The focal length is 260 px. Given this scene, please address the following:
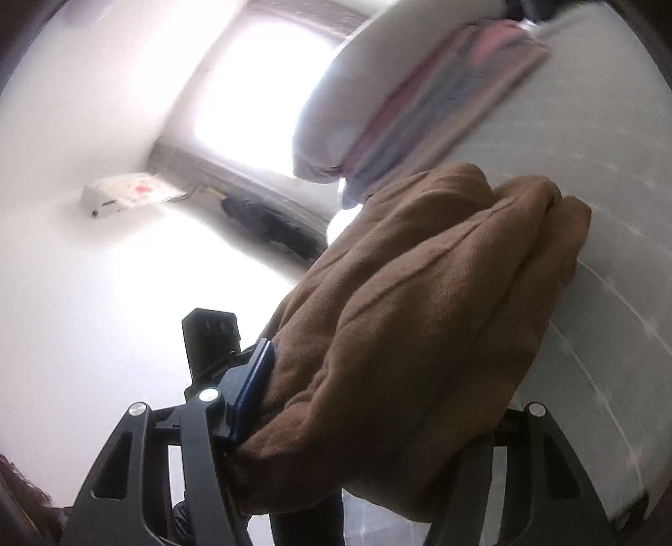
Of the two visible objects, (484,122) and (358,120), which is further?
(358,120)

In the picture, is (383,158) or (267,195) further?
(267,195)

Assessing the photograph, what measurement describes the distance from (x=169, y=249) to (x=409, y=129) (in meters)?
1.64

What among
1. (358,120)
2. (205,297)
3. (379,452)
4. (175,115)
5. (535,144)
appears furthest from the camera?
(175,115)

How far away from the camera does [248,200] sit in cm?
250.9

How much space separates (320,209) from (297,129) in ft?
6.67

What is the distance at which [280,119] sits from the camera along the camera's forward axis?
7.571ft

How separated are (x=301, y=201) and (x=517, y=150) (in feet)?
8.47

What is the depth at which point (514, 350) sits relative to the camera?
0.219ft

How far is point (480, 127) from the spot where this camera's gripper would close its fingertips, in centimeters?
66.6

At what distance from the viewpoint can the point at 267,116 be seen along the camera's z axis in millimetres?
2268

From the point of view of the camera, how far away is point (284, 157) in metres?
2.50

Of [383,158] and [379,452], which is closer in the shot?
[379,452]

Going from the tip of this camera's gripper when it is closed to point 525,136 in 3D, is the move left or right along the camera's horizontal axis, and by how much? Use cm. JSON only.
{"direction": "right", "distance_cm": 34.0}

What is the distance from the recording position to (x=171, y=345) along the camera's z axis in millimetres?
1036

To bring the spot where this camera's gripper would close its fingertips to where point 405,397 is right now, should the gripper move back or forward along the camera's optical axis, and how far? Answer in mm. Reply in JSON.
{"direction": "back", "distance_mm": 65}

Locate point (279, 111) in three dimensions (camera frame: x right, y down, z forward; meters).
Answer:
(-0.637, -1.841, 2.262)

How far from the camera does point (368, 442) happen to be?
0.06 metres

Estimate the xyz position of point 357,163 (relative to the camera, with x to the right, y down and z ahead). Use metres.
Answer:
(0.067, -0.434, 0.861)

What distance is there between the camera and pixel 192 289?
1.42 meters

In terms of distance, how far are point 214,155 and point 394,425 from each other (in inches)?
119.31

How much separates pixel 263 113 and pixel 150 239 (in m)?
1.79

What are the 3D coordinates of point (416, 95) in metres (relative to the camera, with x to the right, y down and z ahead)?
(0.233, -0.563, 0.598)

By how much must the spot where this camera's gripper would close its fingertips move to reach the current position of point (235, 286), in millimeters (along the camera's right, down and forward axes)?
(-745, -17, 1630)

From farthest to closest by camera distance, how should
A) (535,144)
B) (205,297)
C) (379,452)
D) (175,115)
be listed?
1. (175,115)
2. (205,297)
3. (535,144)
4. (379,452)

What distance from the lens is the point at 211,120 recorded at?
2.17 m

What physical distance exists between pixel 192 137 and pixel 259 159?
87.1 centimetres
